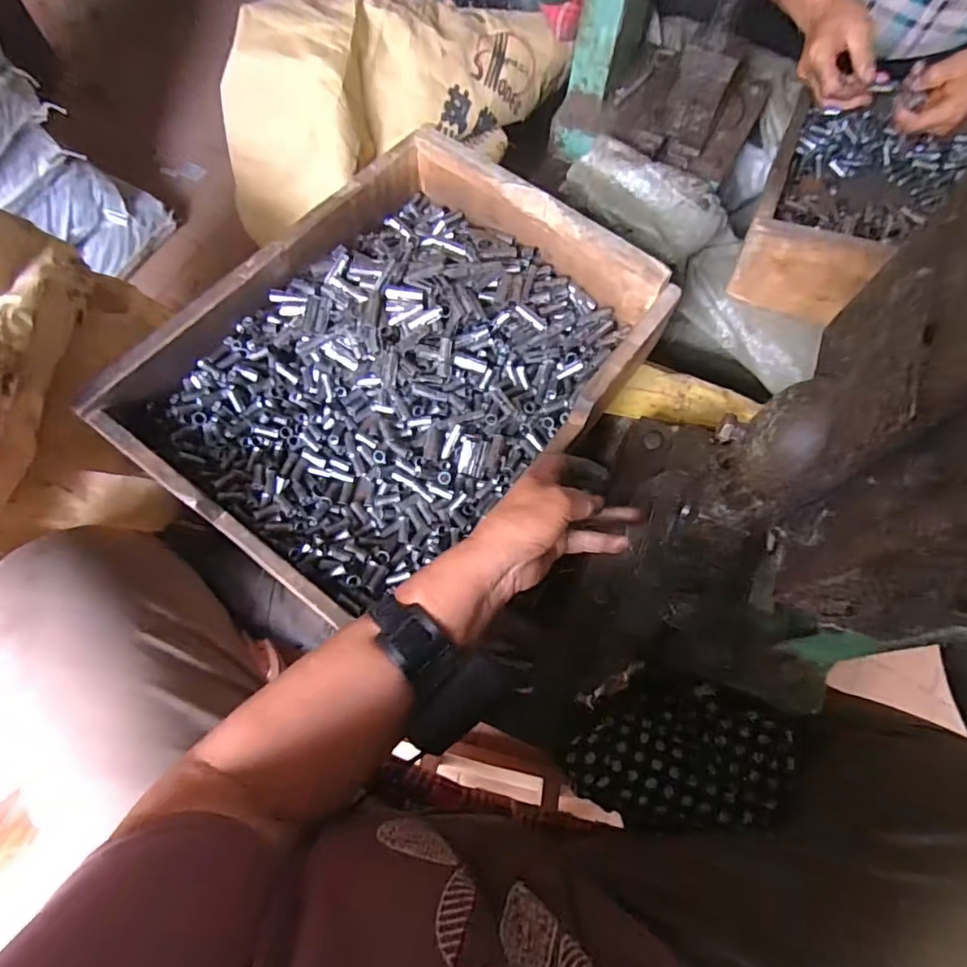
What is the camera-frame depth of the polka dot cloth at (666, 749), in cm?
48.0
